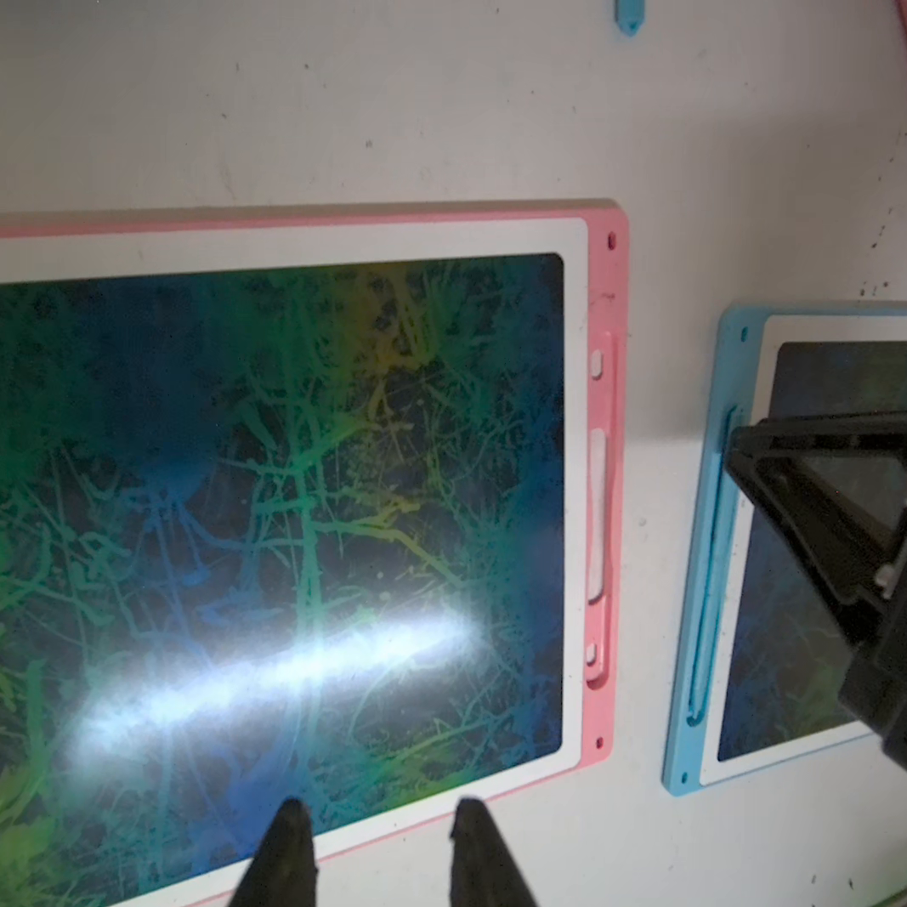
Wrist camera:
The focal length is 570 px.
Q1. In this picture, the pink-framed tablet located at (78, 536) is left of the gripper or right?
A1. Left.

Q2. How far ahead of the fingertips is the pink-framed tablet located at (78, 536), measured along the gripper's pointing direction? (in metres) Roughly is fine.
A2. ~0.07 m.

